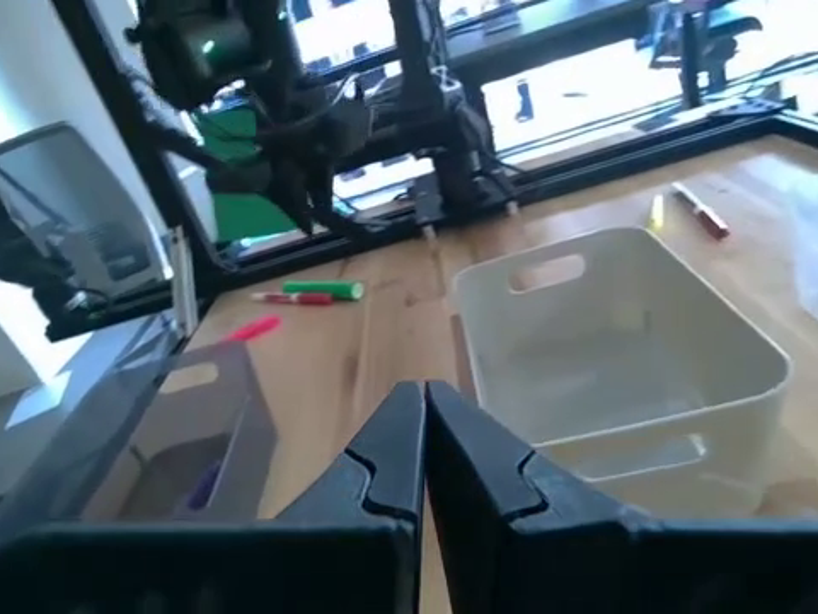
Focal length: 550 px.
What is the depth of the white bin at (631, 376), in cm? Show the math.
Real size ≈ 21.3 cm
Edge pixels: (492, 261), (764, 475)
Size in the image = √((764 - 492)² + (475 - 261)²) = 346 px
Distance from the camera = focal length × real size / size in the image = 550 × 21.3 / 346 = 33.9 cm
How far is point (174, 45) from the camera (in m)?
0.387
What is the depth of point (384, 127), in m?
0.652
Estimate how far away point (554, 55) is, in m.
1.068
